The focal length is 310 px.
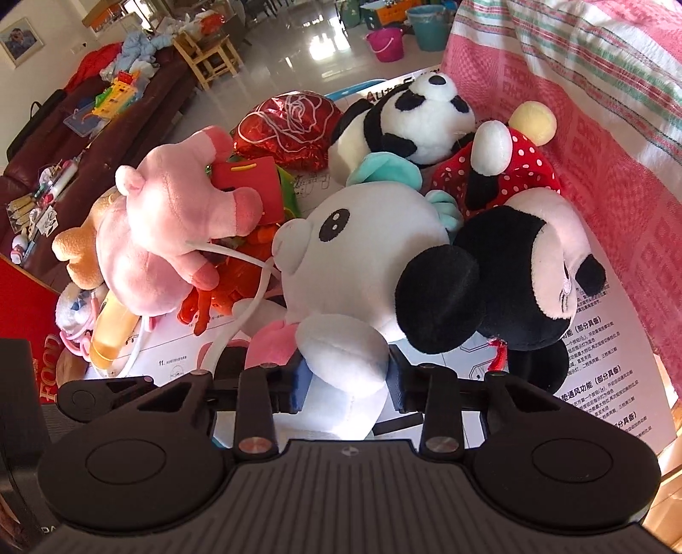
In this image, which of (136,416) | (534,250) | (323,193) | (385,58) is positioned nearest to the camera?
(136,416)

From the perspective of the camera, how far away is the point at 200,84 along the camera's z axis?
6.880 feet

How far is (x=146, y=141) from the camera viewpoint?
1.524 metres

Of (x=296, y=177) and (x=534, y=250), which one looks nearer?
(x=534, y=250)

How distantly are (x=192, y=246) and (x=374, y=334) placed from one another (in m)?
0.168

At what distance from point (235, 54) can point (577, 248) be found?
2.937 metres

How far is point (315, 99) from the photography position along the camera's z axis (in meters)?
0.349

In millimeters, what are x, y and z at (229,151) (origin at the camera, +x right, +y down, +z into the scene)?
(-109, -113, 258)

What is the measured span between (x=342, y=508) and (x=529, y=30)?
0.286m

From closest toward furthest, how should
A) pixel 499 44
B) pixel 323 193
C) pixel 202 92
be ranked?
pixel 499 44 < pixel 323 193 < pixel 202 92

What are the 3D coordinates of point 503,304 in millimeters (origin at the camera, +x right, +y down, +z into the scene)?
(81, 15, 157)

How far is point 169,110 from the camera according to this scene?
1.741 meters

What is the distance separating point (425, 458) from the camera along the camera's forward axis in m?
0.054

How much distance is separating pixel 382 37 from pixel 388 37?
0.110 ft

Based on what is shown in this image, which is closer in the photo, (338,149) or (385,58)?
(338,149)

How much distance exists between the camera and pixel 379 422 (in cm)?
21.8

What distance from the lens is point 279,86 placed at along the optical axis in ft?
5.617

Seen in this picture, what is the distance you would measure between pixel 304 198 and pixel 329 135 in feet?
0.270

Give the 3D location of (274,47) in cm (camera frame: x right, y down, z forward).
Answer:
(-68.8, -208.4, 228.8)

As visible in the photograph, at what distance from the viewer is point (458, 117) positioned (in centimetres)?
20.3

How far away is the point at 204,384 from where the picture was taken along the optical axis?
0.079 m

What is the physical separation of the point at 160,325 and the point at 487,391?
373 millimetres

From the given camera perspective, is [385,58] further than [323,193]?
Yes
